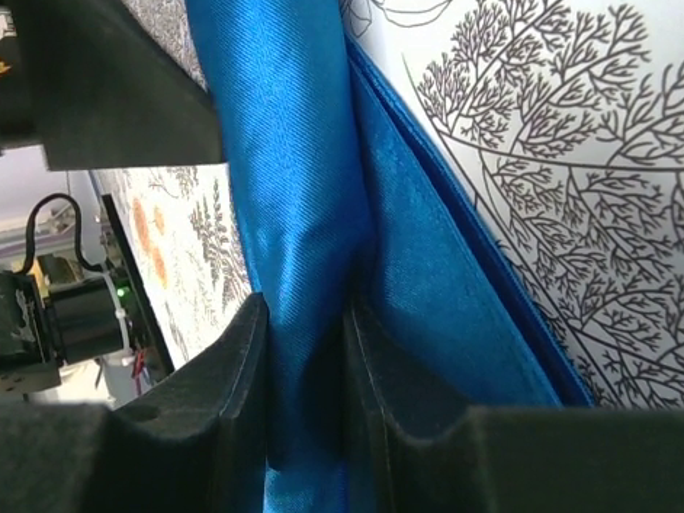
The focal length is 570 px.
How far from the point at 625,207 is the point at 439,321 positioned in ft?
0.158

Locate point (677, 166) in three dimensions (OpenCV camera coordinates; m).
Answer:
(0.045, -0.012, 0.077)

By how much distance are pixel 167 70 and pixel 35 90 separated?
0.054 m

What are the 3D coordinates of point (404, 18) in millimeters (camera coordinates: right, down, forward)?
(13, -48, 114)

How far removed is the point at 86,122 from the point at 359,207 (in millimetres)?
86

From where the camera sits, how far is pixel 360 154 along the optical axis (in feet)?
0.426

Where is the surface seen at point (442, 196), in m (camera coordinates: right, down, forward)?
(0.020, -0.012, 0.115)

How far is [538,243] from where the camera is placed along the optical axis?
0.327 ft

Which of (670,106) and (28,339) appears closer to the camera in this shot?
(670,106)

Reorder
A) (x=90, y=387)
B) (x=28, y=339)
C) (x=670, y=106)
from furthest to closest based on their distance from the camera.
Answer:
(x=90, y=387), (x=28, y=339), (x=670, y=106)

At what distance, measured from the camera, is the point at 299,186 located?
0.392ft

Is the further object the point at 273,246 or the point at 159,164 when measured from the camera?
the point at 159,164

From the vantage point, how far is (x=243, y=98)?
0.402 ft

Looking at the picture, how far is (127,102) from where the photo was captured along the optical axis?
14.6 cm

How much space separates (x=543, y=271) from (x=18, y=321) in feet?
1.280

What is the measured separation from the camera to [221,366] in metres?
0.094

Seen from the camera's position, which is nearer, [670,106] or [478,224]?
[670,106]

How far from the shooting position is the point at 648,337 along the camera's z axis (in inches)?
3.41

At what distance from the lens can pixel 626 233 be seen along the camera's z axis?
0.085 metres

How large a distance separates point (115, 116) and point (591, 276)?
12.3 centimetres

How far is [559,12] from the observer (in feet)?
0.280

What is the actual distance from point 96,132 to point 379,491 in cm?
13.1

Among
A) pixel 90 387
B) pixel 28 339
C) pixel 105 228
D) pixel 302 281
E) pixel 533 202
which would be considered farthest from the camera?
pixel 90 387
